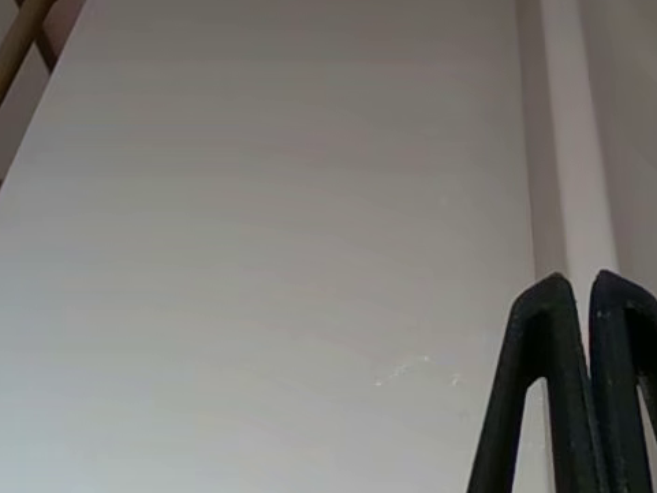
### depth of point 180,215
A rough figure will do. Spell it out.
Fifteen inches.

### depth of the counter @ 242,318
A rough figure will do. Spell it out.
Thirteen inches.

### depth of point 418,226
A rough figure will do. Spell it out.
Fourteen inches.

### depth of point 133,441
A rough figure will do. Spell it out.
Twelve inches.

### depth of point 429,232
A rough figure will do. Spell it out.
Fourteen inches.

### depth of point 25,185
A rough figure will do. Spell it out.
Sixteen inches.

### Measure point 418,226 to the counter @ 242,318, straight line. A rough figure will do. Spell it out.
Three inches.

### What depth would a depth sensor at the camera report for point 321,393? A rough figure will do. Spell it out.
Twelve inches.

